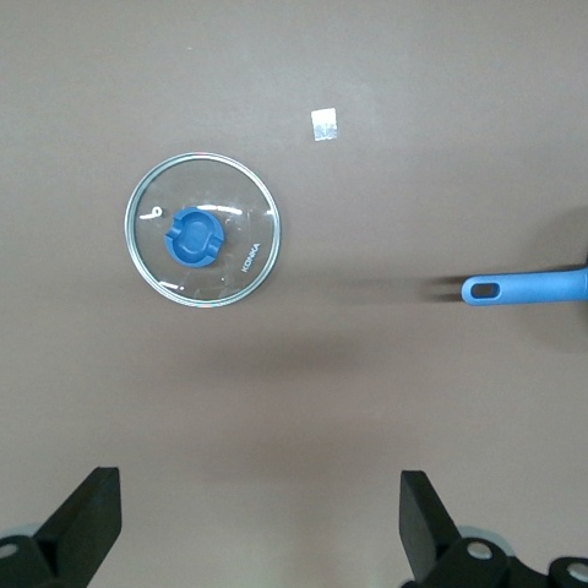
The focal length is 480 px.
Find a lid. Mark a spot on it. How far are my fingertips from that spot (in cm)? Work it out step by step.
Where the fingertips would meet: pixel (263, 478), depth ≈ 16.4 cm
Lid: pixel (203, 226), depth ≈ 48.8 cm
Ahead = object depth − fingertip depth = 48.8 − 16.4 = 32.4 cm
Right of the fingertips ≈ -8.1 cm
Down from the fingertips ≈ -13.8 cm
Total distance = √(ahead² + right² + down²) = √(32.4² + (-8.1)² + (-13.8)²) = 36.1 cm
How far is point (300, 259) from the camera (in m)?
0.54
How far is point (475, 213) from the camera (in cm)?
53.1
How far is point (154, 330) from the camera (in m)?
0.56
